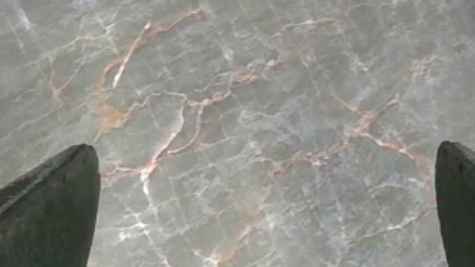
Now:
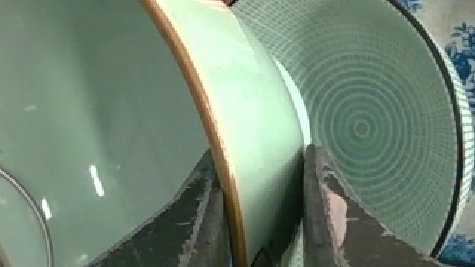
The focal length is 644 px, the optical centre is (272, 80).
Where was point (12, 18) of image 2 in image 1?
out of view
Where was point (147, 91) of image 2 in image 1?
out of view
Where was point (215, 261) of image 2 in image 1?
on the gripper
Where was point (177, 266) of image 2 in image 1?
on the gripper
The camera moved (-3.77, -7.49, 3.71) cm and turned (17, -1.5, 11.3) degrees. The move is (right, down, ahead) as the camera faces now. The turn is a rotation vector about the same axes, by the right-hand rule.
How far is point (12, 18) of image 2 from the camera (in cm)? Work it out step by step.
In image 1: out of view, so can't triangulate
Depth by eye: about 16.0 cm
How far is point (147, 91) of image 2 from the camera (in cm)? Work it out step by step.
In image 1: out of view, so can't triangulate
Depth by eye: about 16.7 cm
